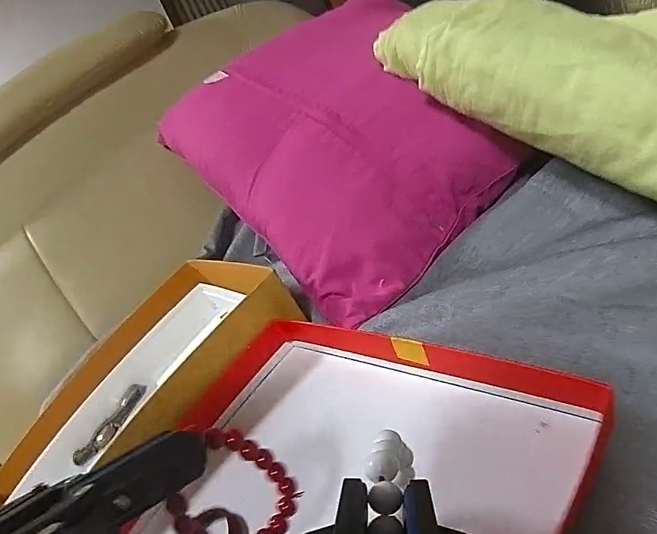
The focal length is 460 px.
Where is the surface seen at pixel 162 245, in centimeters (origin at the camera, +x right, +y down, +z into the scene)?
(-20.4, -3.3, 54.9)

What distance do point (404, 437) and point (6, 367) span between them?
0.514 m

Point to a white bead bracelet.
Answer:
[389,466]

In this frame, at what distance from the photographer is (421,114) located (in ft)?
1.310

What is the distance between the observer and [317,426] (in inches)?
11.12

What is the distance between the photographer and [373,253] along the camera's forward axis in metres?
0.370

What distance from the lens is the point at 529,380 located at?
20.6cm

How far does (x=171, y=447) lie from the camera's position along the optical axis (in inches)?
5.75

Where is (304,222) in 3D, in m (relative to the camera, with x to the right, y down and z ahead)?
(-0.021, -0.038, 0.394)

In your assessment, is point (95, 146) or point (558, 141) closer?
point (558, 141)

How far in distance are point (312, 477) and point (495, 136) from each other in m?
0.325

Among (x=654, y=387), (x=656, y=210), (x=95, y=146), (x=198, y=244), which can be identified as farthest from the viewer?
(x=95, y=146)

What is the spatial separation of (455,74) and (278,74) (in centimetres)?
20.7

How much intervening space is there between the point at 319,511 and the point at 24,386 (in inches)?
17.87

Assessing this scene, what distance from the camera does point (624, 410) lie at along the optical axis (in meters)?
0.197

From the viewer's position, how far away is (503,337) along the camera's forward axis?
0.912 ft

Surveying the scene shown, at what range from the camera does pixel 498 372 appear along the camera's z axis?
0.222 m

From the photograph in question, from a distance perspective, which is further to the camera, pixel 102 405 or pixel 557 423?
pixel 102 405
